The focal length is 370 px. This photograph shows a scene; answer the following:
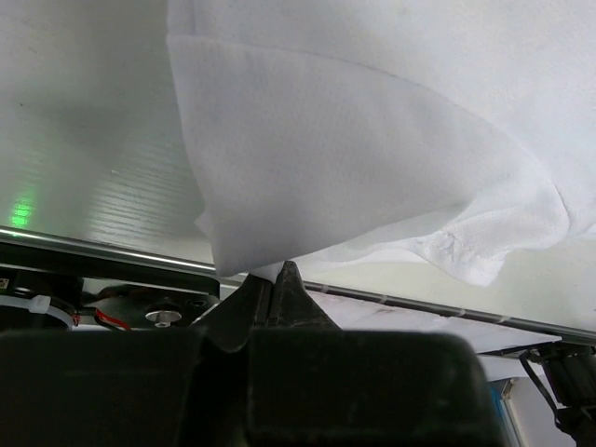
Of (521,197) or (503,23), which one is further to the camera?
(521,197)

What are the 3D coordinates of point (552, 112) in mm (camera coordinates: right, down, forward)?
(84, -37, 116)

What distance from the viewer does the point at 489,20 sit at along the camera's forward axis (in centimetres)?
8.7

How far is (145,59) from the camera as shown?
0.09m

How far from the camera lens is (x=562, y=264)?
0.755 ft

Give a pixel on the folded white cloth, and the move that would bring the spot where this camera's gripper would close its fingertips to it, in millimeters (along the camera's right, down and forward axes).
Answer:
(372,139), offset (31, -44, -36)

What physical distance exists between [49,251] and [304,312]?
0.436ft

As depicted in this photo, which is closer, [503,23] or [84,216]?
[503,23]

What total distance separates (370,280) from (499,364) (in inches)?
19.04

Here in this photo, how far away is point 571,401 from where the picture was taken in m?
0.44

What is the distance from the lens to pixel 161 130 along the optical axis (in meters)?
0.11

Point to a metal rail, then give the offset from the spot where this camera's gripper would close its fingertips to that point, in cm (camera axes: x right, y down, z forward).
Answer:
(419,303), offset (10.0, 3.9, 11.9)

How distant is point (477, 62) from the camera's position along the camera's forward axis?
98mm

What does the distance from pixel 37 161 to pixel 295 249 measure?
88 mm

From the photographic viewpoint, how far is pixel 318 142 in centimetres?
11.2

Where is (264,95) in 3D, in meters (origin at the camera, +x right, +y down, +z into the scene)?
(-0.007, -0.035, 0.098)

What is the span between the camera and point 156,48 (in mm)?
86

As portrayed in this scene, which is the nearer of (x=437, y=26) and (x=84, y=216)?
(x=437, y=26)

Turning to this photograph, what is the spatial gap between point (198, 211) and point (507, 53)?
4.45 inches
